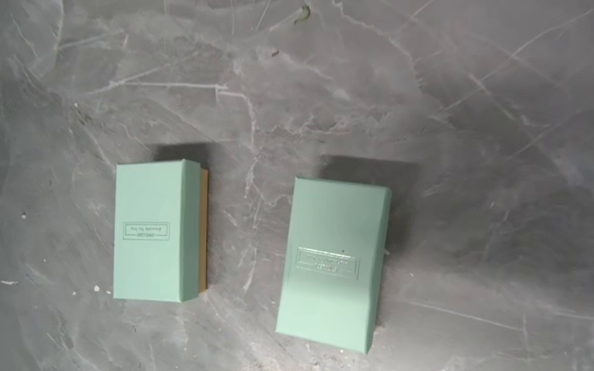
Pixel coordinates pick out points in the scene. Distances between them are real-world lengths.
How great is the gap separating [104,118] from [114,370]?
0.17m

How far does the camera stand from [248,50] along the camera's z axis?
0.24 metres

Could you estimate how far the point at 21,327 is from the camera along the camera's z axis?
0.963 feet

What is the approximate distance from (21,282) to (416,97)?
1.069ft

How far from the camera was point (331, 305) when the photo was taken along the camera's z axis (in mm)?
177

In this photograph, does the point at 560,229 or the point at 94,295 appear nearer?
the point at 560,229

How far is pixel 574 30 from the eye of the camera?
0.17 m

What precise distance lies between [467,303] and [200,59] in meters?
0.22

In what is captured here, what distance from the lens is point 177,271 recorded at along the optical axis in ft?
0.69

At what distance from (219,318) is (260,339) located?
32 millimetres

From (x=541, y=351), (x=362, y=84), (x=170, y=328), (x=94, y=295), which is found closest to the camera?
(x=541, y=351)

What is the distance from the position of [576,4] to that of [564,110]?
0.05 m

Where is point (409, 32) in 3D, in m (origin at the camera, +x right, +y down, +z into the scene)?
(0.066, -0.081, 0.204)

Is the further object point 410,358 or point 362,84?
point 362,84

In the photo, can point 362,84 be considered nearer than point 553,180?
No

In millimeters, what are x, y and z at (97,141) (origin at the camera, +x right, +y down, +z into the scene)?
(-146, -29, 283)

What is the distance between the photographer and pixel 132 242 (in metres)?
0.23

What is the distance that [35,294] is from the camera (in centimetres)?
29.1

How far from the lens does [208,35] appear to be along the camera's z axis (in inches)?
10.06

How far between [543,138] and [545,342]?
0.317 ft

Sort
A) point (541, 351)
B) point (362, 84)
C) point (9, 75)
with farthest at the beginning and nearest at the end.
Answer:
point (9, 75), point (362, 84), point (541, 351)

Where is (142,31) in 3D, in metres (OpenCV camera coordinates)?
(-0.109, -0.102, 0.278)

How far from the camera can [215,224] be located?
0.24m
